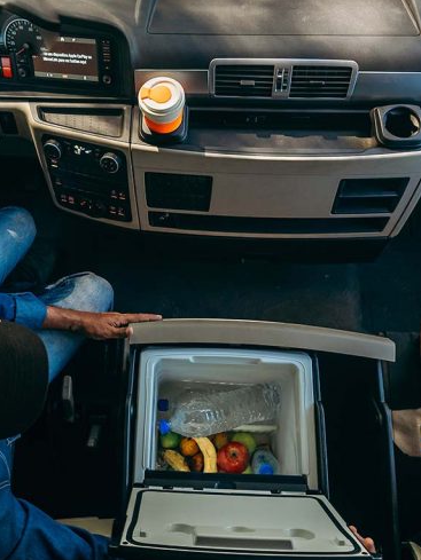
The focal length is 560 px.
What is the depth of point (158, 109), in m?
1.42
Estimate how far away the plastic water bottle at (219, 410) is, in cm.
181.9
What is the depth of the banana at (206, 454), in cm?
167.8
